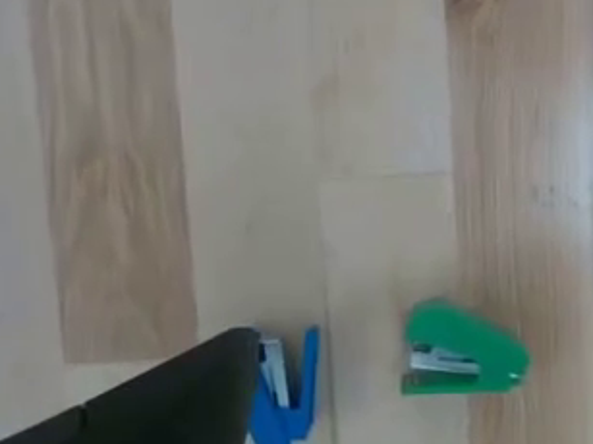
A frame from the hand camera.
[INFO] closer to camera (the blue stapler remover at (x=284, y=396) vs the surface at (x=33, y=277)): the blue stapler remover at (x=284, y=396)
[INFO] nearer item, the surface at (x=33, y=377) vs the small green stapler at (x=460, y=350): the small green stapler at (x=460, y=350)
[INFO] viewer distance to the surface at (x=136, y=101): 21.8cm
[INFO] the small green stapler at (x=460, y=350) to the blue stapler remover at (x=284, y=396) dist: 5.6cm
